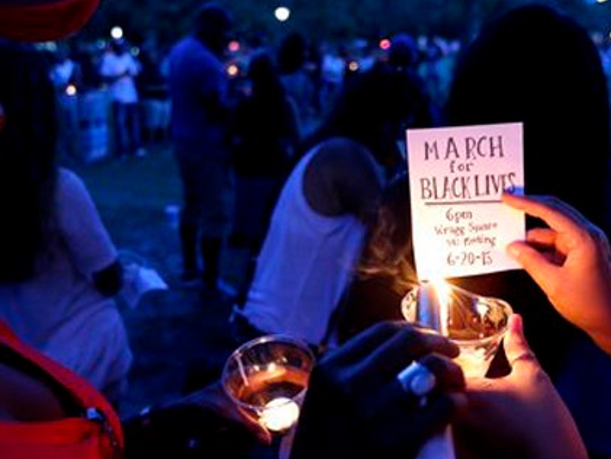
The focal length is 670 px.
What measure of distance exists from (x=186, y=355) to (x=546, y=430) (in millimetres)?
3954

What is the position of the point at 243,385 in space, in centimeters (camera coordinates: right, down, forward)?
(-13, 33, 144)

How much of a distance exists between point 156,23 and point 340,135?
2332 cm

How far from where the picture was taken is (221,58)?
6299 mm

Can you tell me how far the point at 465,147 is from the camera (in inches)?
53.6

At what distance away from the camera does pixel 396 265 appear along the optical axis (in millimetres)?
2290

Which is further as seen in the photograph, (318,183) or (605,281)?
(318,183)

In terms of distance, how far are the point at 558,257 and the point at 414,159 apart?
41cm

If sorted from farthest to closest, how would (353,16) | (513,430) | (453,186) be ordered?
1. (353,16)
2. (453,186)
3. (513,430)

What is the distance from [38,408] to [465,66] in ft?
4.61

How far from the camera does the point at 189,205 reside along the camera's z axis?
612 centimetres

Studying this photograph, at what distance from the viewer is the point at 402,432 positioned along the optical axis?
0.78m

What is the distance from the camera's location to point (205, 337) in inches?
198

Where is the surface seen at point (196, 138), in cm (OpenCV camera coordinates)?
(-97, -81, 599)

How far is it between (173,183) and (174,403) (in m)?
8.82

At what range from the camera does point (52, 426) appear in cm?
116

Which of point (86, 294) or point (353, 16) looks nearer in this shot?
point (86, 294)

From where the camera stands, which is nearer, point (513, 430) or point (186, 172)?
point (513, 430)

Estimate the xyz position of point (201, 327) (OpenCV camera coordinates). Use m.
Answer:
(-0.81, 0.76, 5.23)

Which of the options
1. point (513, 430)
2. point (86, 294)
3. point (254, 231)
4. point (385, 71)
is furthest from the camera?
point (254, 231)

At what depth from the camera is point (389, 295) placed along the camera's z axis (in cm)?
252

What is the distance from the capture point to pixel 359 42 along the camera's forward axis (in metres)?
27.7

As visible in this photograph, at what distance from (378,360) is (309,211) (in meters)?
2.11
